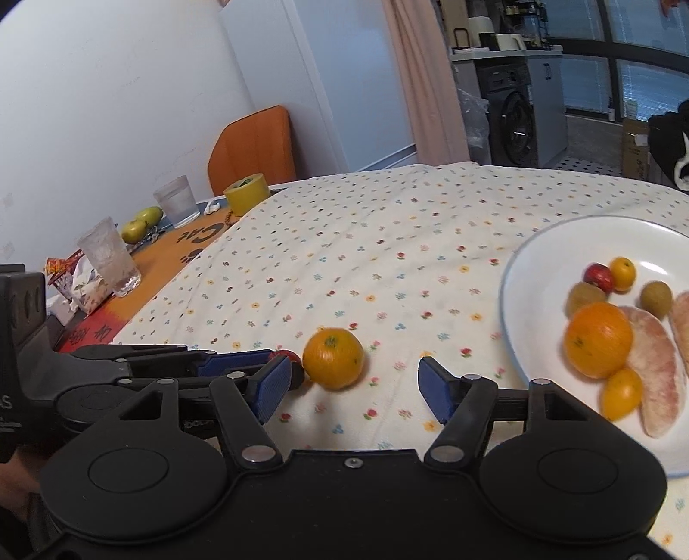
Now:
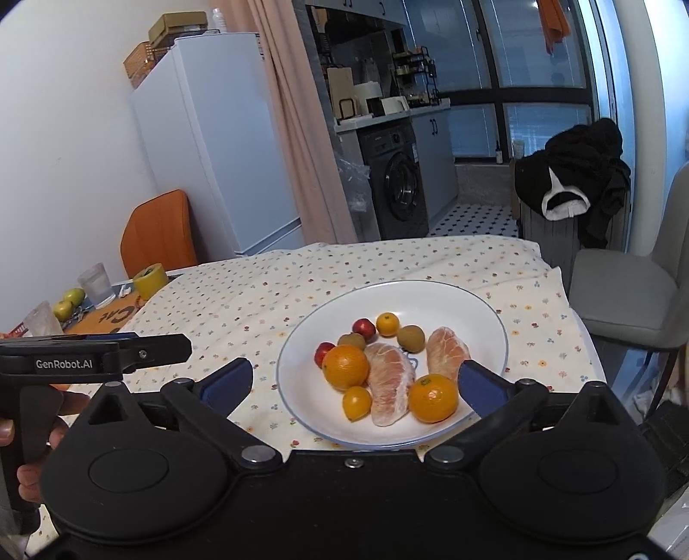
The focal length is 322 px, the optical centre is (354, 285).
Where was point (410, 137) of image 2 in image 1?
[524, 78]
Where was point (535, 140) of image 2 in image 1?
[647, 103]
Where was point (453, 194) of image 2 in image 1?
[563, 145]
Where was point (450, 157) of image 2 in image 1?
[561, 106]
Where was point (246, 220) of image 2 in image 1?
[358, 141]
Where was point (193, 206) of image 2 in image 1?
[295, 125]
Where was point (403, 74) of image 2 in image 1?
[512, 14]
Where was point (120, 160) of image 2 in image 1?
[208, 77]
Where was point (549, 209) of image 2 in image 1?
[681, 177]
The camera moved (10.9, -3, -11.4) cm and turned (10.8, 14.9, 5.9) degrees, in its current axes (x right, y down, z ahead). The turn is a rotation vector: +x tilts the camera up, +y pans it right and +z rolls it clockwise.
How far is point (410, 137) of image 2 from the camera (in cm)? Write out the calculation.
Match in image 1: (524, 78)
Lens distortion: too large to triangulate
Depth ≈ 190.8 cm
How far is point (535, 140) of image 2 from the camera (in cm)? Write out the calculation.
Match in image 1: (647, 103)
Lens distortion: too large to triangulate
Depth ≈ 210.0 cm
